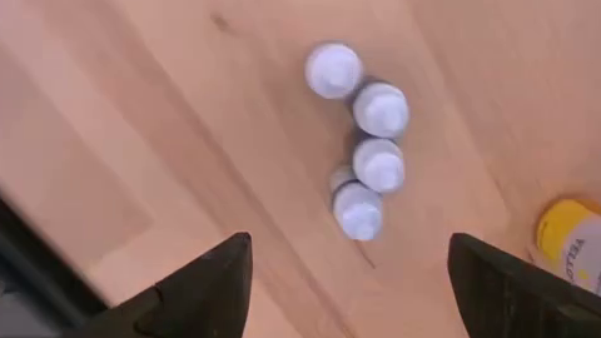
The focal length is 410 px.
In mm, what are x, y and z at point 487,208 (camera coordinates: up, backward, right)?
(-18, -181, 85)

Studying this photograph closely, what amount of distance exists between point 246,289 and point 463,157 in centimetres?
12.1

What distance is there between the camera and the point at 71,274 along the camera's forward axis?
194mm

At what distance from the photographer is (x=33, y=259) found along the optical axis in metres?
0.188

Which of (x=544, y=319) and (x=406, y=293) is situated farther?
(x=406, y=293)

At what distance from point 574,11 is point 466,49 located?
44 millimetres

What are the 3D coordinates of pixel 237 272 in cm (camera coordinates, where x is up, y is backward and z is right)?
(-2.1, -8.4, -1.3)

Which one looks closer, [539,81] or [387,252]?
[539,81]

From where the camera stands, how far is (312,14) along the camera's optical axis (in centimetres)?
15.7

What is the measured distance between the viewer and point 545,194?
0.178 meters

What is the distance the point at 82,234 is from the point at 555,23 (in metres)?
0.219

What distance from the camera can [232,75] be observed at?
0.165 meters

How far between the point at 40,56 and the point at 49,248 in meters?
0.085

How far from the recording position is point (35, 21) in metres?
0.160

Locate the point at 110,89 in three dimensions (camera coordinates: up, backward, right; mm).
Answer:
(32, -167, -75)

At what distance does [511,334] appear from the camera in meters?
0.079

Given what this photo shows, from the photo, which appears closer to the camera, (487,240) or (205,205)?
(487,240)

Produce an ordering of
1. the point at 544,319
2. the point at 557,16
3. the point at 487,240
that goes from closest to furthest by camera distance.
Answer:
the point at 544,319 < the point at 487,240 < the point at 557,16

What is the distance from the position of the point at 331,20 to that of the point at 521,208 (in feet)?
0.389

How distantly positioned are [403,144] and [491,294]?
0.094 m

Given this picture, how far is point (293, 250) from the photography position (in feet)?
0.617

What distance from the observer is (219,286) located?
0.246 ft

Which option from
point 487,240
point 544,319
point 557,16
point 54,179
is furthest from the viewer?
point 54,179
